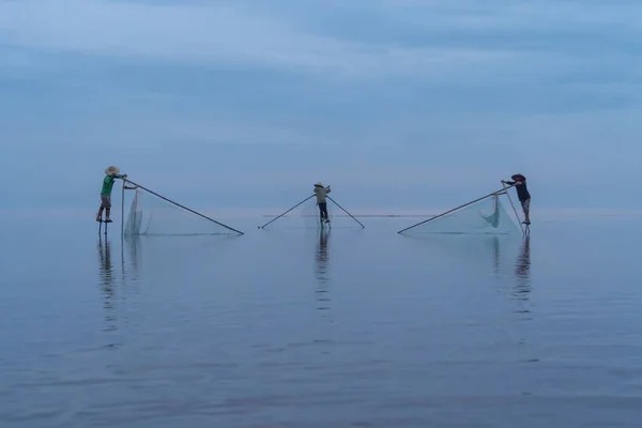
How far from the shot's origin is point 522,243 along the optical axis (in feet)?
75.6

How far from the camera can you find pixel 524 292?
1088cm

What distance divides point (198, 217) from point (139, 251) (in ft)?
21.6

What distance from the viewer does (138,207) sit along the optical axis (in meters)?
24.5

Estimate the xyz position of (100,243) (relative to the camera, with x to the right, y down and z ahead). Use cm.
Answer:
(-568, 76, 2386)

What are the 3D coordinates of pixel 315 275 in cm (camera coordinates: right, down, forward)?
(-9, 89, 1343)

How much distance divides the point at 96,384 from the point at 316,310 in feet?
12.2

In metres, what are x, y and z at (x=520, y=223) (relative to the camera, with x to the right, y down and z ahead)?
(5.80, 0.26, 26.97)

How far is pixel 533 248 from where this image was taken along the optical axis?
20.5m

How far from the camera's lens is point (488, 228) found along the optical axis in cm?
2467

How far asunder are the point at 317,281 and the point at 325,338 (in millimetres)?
4970

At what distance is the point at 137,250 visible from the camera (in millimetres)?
19969

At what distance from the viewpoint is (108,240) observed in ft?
84.2

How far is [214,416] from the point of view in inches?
197

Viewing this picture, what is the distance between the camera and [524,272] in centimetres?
1382
